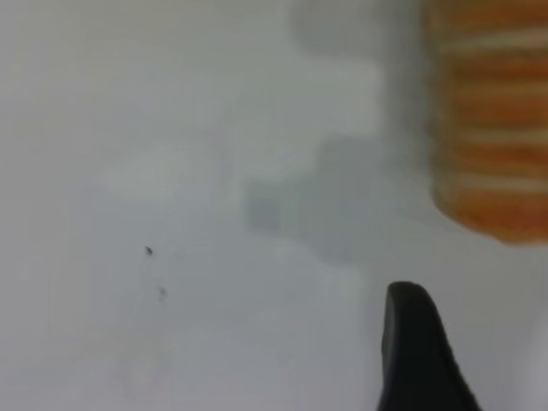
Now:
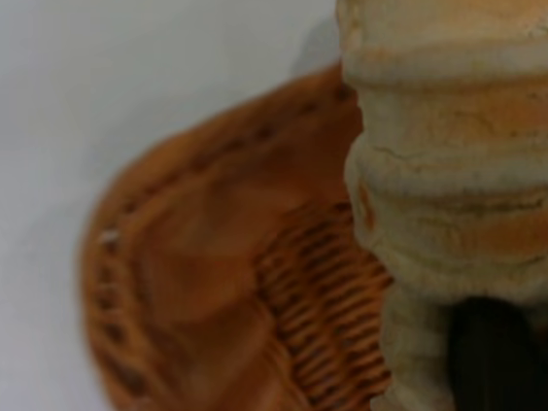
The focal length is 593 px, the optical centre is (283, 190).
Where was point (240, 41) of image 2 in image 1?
out of view
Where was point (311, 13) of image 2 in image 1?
out of view
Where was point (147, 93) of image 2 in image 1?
out of view
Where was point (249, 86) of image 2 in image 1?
out of view
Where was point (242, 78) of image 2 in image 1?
out of view
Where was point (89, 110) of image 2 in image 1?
out of view
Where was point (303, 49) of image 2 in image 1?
out of view
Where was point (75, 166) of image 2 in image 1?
out of view
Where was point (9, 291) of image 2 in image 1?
out of view
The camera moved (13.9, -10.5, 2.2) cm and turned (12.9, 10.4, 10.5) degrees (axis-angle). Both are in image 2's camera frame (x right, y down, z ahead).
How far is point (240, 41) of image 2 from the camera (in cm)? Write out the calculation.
In image 1: out of view, so can't triangulate
Depth by eye ≈ 22.2 cm
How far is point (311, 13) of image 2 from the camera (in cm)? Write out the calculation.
In image 1: out of view, so can't triangulate
Depth by eye ≈ 22.3 cm
